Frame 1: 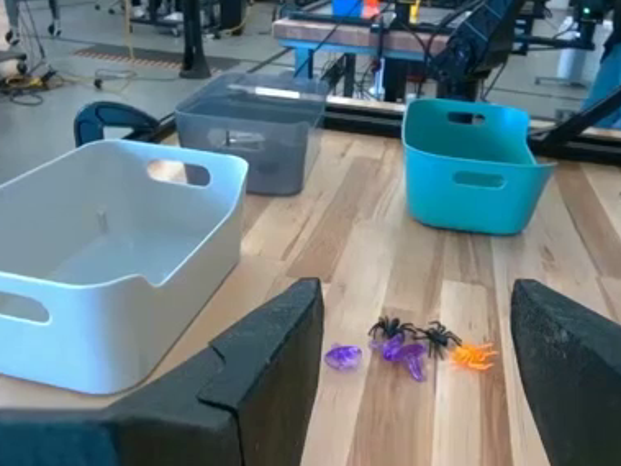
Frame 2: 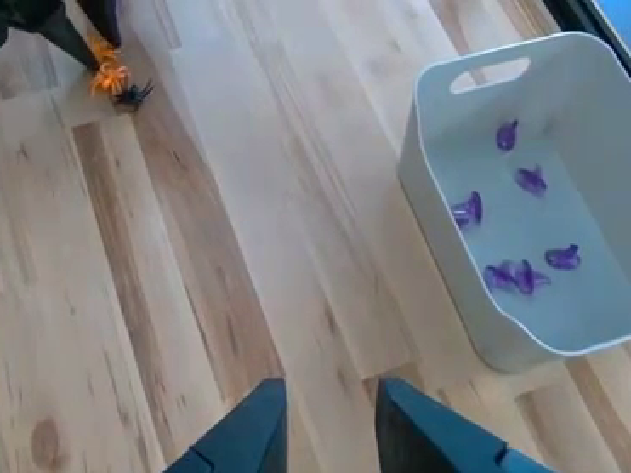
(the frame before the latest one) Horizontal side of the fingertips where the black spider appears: right
